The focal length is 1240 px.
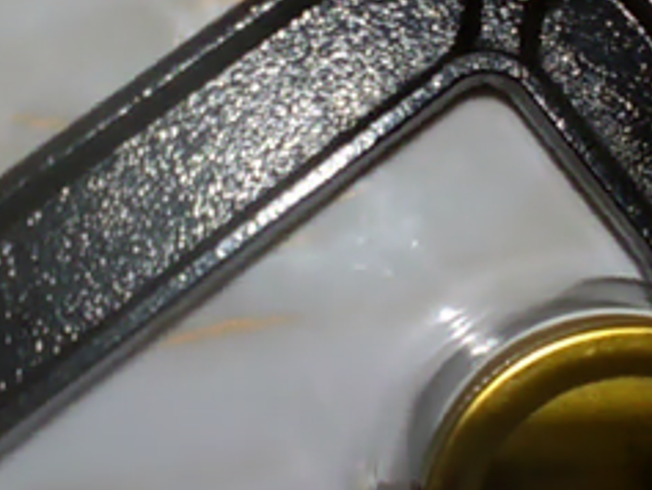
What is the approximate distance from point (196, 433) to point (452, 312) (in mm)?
65

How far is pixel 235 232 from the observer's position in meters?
0.279

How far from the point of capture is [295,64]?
279mm

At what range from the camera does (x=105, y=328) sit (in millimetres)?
278

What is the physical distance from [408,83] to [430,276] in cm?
4.5

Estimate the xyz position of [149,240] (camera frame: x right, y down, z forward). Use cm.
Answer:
(-3.9, -0.1, 27.8)

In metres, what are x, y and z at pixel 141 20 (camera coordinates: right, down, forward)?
(-0.043, -0.052, 0.291)

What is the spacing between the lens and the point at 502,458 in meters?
0.202

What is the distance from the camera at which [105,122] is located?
28.0cm

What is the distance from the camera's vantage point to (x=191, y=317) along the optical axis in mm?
289

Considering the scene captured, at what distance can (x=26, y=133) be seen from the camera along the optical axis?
0.291 m

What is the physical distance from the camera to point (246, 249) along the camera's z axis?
0.281 meters

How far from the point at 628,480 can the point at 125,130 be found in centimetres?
13.8

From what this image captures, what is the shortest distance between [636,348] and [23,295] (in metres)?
0.141

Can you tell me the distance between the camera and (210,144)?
0.279m

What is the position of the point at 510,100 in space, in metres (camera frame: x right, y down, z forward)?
(0.043, -0.034, 0.288)

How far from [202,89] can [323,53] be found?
28mm

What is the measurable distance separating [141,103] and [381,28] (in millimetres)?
56
